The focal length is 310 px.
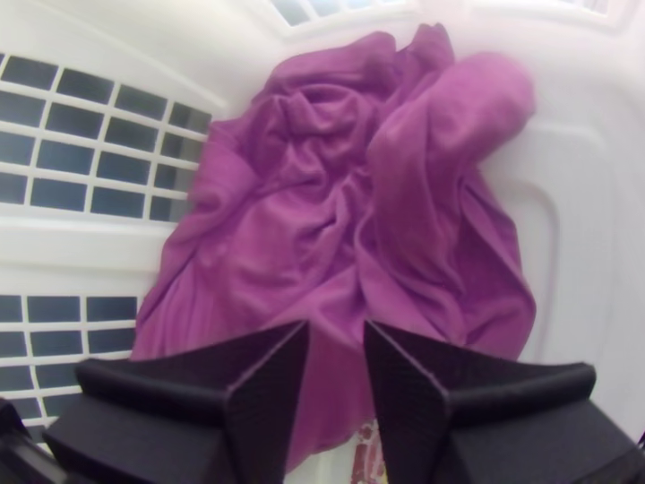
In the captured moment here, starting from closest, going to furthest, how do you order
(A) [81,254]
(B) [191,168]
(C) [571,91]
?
(C) [571,91]
(A) [81,254]
(B) [191,168]

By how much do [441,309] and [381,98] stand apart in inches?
4.60

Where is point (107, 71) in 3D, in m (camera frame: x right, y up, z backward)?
(-0.140, 0.110, -0.141)

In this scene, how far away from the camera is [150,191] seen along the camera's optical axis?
0.18 metres

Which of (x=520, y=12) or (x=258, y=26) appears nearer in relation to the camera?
(x=520, y=12)

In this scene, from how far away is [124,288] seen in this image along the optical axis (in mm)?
167

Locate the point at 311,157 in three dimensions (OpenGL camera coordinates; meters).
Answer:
(-0.006, 0.047, -0.169)

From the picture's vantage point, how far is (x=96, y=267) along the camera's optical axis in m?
0.15

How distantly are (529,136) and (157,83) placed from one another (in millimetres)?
230

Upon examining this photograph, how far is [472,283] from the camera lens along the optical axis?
0.13m

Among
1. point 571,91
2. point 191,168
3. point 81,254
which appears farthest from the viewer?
point 191,168

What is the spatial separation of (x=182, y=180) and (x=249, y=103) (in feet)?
0.24

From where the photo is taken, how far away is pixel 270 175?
0.598 feet

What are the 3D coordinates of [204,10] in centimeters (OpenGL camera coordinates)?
(-8.0, 15.4, -15.2)

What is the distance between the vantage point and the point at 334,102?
6.59 inches

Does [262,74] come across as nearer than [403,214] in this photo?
No

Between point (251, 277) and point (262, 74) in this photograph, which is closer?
point (251, 277)

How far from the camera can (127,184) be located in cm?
16.8

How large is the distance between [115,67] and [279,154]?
0.432 feet

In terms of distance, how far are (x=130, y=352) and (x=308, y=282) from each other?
136 millimetres

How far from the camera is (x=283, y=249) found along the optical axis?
0.15 meters

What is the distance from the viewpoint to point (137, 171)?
172 millimetres

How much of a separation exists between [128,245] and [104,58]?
0.415 ft
